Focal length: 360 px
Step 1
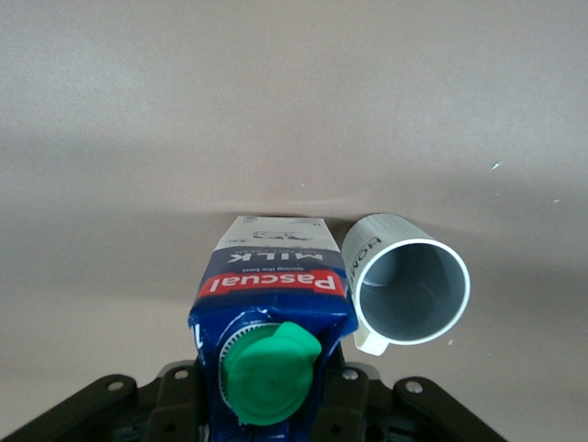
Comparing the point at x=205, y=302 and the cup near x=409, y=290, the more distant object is the cup near x=409, y=290.
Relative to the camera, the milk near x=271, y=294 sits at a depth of 0.13 m.
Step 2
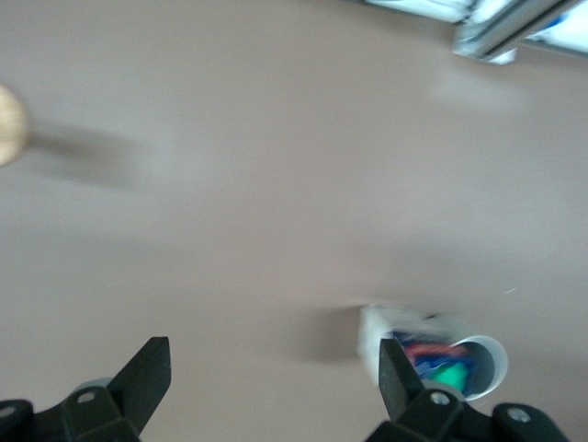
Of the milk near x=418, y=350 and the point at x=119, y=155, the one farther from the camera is the point at x=119, y=155.
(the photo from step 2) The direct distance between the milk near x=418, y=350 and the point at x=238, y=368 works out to 0.27 m.
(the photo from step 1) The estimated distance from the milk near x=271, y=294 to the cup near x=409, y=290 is 0.22 m.
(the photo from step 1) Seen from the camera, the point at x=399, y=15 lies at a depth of 0.29 m.
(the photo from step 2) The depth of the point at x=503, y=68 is 0.52 m.
